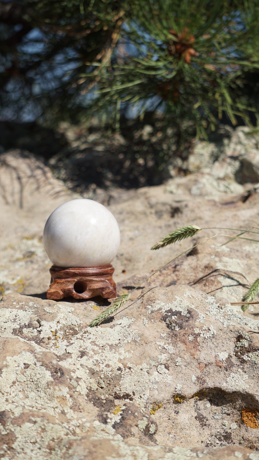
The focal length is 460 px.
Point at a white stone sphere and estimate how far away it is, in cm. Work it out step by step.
Pixel: (81, 235)
Edges: (43, 236), (119, 234)
Apparent span = √((119 - 43)² + (236 - 234)²) = 76 px
True span ≈ 5.5 cm
Distance from the camera = focal length · true span / apparent span = 460 · 5.5 / 76 = 33.3 cm
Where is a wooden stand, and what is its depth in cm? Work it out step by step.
Pixel: (81, 282)
Edges: (50, 284), (114, 281)
Apparent span = √((114 - 50)² + (284 - 281)²) = 64 px
True span ≈ 4.7 cm
Distance from the camera = focal length · true span / apparent span = 460 · 4.7 / 64 = 33.8 cm
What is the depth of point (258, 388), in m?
0.28
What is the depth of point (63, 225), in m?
0.34
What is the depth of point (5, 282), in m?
0.41
